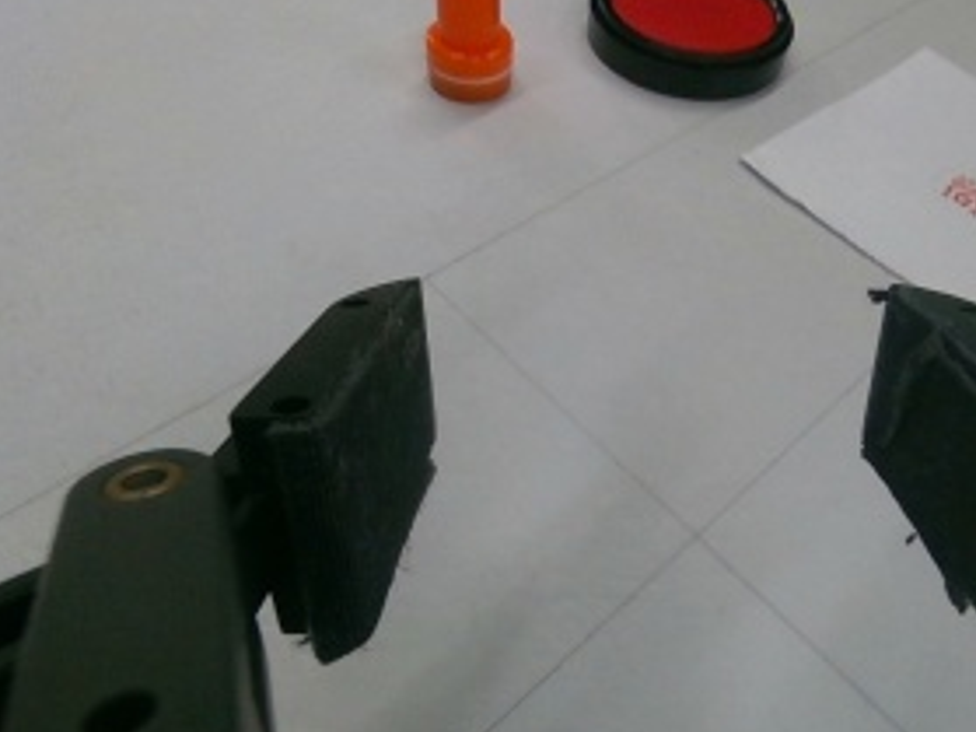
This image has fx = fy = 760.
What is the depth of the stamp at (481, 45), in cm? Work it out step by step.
True size ≈ 2.4 cm
Edges: (428, 45), (512, 45)
Size in pixels = 512 − 428 = 84 px
Distance = focal length × true size ÷ size in pixels = 760 × 2.4 ÷ 84 = 21.7 cm
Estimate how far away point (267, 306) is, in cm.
17.6
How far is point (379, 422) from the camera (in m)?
0.092
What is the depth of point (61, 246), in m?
0.179
